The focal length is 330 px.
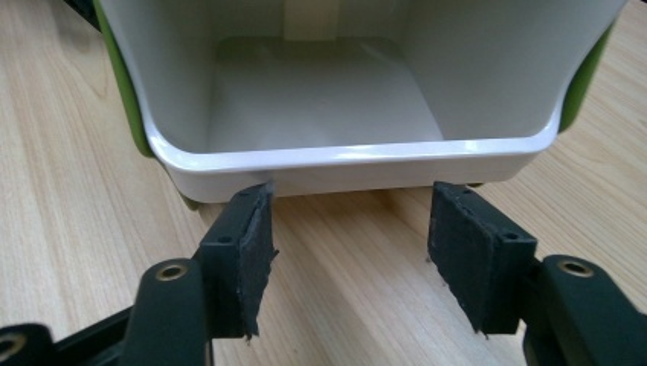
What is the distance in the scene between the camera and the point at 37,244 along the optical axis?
14.2 centimetres

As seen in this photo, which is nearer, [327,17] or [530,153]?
[530,153]

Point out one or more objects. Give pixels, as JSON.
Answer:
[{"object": "bin", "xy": [359, 163]}]

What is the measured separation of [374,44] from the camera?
22.0 centimetres

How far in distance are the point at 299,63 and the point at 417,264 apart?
0.136m

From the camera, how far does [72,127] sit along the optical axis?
0.588ft

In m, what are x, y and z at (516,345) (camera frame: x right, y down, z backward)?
(0.079, 0.066, -0.134)

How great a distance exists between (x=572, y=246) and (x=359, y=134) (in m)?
0.119

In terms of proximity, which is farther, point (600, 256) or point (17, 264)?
point (600, 256)

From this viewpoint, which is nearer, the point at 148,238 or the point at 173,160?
the point at 173,160

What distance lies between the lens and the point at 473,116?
0.510 ft

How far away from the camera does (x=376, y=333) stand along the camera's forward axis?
0.435ft

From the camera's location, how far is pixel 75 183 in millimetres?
160

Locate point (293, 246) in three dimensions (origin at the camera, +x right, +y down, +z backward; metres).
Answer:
(-0.013, 0.029, -0.150)

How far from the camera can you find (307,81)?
7.74 inches

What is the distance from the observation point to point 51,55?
0.685 ft

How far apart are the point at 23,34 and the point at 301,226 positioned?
0.229 m
